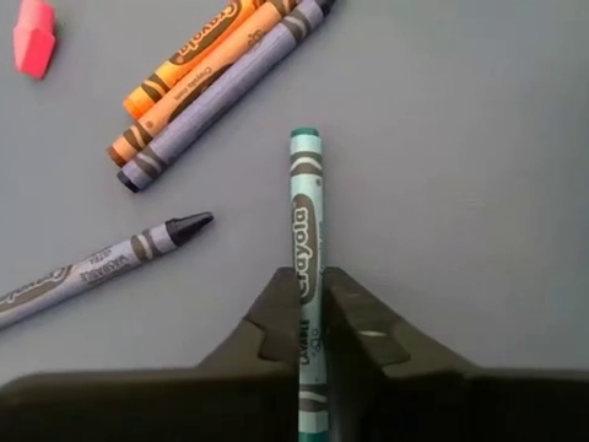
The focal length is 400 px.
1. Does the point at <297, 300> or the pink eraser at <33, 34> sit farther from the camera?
the pink eraser at <33, 34>
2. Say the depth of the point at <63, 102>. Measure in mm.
111 millimeters
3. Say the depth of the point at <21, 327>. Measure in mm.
102 millimeters
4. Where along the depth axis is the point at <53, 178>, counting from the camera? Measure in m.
0.108 meters
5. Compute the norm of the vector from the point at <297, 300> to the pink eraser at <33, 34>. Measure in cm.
10.6 centimeters
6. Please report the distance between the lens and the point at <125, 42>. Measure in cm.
11.1 centimeters
